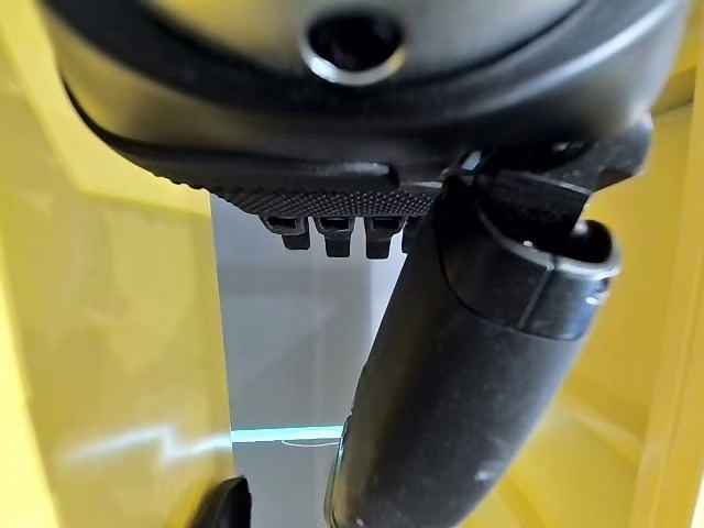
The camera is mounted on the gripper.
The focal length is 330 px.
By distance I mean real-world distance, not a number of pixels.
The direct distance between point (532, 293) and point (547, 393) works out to 2.3 cm.
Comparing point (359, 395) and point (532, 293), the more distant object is point (359, 395).
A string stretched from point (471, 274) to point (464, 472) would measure 4.5 cm.
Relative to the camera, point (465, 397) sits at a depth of 6.2 cm.
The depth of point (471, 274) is 5.5 cm.
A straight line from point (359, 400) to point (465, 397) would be 2.8 cm long.
